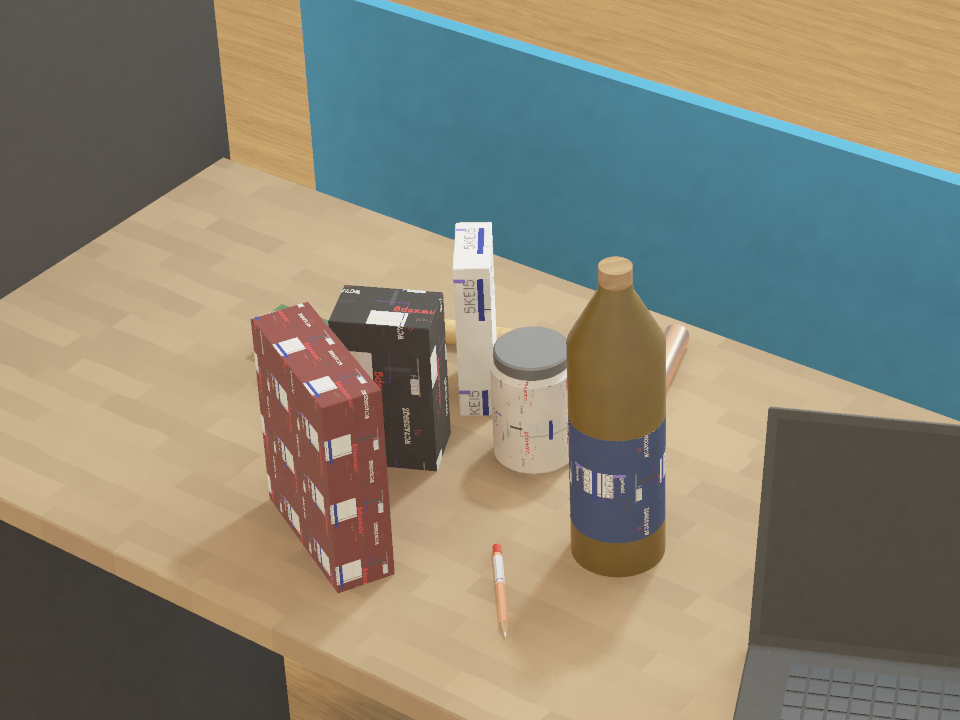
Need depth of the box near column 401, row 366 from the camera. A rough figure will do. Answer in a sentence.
The camera sees the box near column 401, row 366 at a depth of 8 feet.
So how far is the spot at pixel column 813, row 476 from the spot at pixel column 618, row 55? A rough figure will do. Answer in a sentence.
Going straight from the spot at pixel column 813, row 476 to the spot at pixel column 618, row 55 covers 10 feet.
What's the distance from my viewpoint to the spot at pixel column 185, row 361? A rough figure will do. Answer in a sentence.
The camera depth at the spot at pixel column 185, row 361 is 9 feet.
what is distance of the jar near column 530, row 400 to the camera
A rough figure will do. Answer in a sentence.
The jar near column 530, row 400 appears at a camera distance of 8 feet.
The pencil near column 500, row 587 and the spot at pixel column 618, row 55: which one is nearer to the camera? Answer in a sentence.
Checking the pencil near column 500, row 587 against the spot at pixel column 618, row 55, the one with less depth is the pencil near column 500, row 587.
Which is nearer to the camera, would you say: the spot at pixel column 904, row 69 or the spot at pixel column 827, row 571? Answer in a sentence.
Looking at the spot at pixel column 904, row 69 and the spot at pixel column 827, row 571, what sits nearer the lens is the spot at pixel column 827, row 571.
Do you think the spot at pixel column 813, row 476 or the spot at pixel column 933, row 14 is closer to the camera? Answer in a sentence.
Looking at the spot at pixel column 813, row 476 and the spot at pixel column 933, row 14, the camera sits closer to the spot at pixel column 813, row 476.
